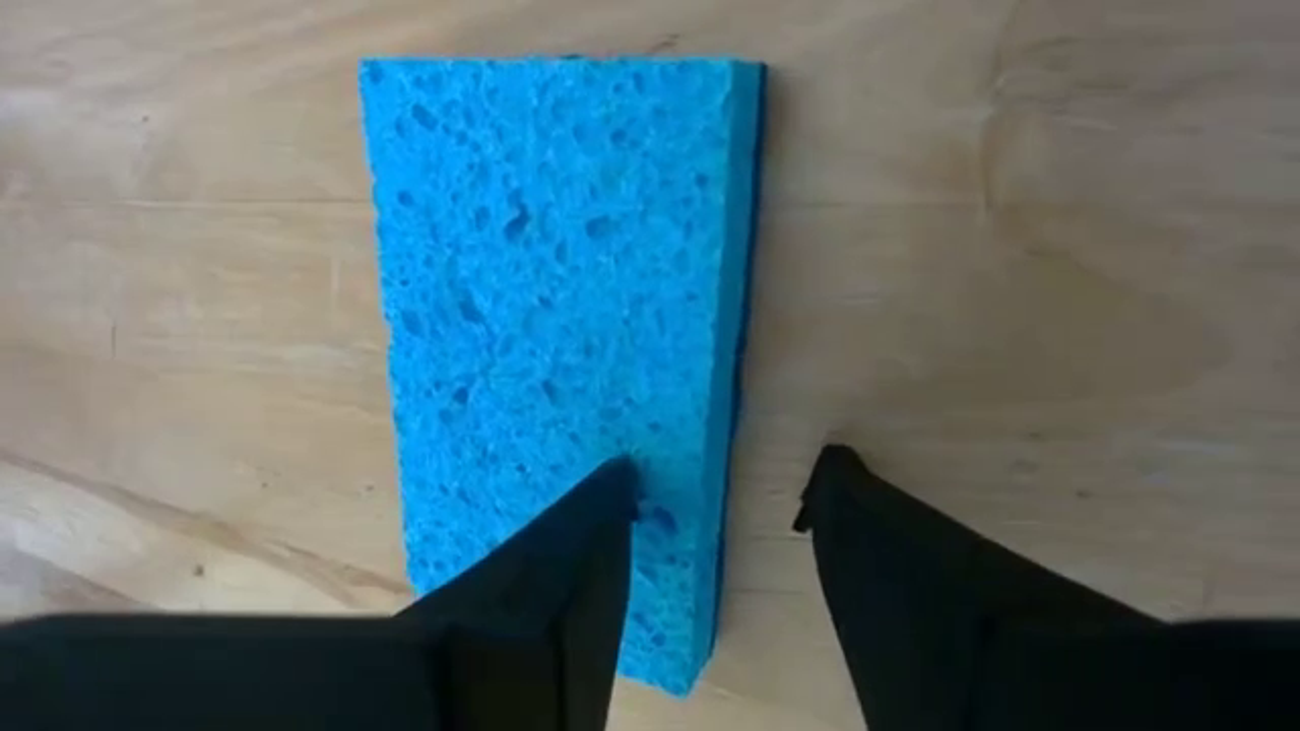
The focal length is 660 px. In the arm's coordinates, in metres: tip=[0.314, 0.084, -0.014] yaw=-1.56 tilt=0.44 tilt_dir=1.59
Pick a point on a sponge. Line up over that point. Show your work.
Sponge: pixel (565, 165)
Where the gripper would land: (717, 483)
Gap right in the picture: about -0.021 m
Gap up in the picture: about 0.051 m
Picture right, in the arm's axes = (cos(yaw), sin(yaw)) = (cos(-1.56), sin(-1.56)) = (0.011, -1.000)
Picture up, in the arm's axes = (-sin(yaw), cos(yaw)) = (1.000, 0.011)
Move = gap right * picture right + gap up * picture up = -0.021 * (0.011, -1.000) + 0.051 * (1.000, 0.011) = (0.051, 0.022) m
Goal = tip + move = (0.314, 0.084) + (0.051, 0.022) = (0.365, 0.106) m
Distance to move = sqrt(0.051^2 + 0.022^2) = 0.056 m
Lined up before the move (within 0.02 m)? 0.056 >= 0.02, so no
